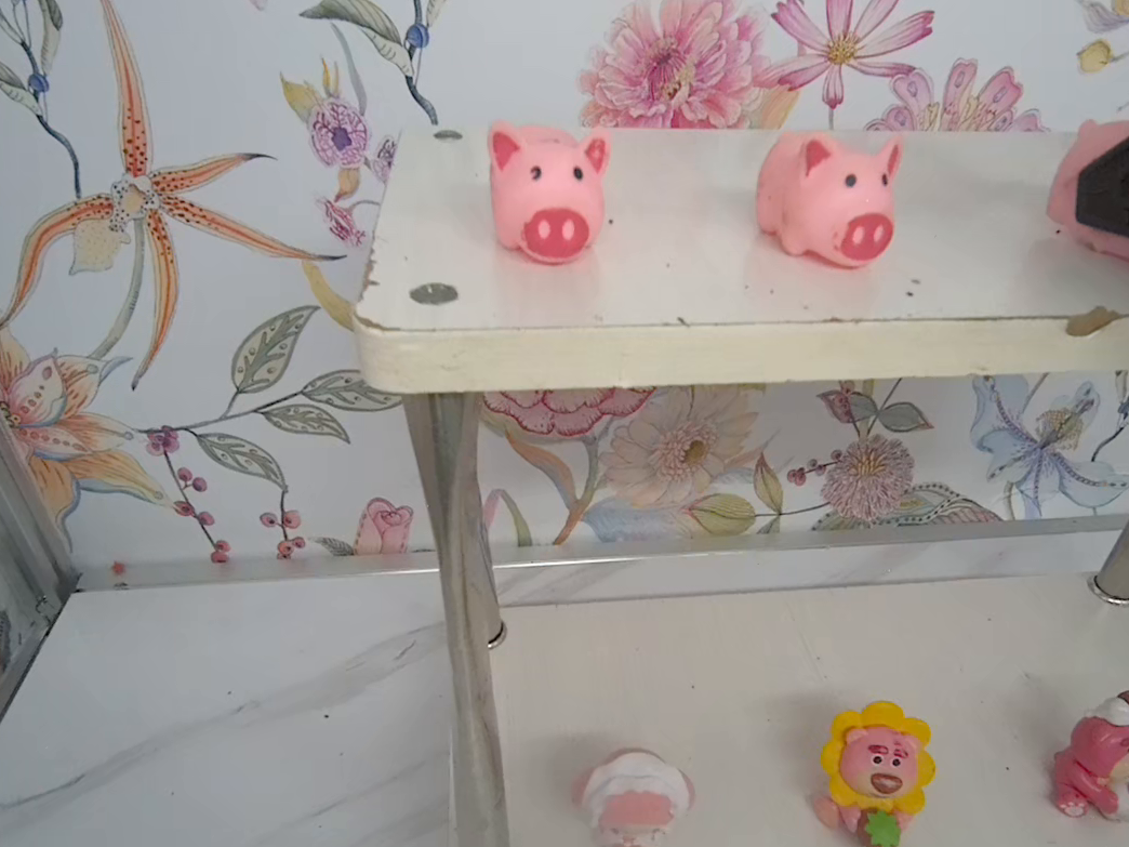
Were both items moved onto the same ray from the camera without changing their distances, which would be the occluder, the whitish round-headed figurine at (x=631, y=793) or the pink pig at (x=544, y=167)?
The pink pig

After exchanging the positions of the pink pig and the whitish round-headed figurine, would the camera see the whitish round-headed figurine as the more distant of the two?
No

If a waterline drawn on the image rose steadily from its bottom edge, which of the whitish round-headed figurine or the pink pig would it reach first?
The whitish round-headed figurine

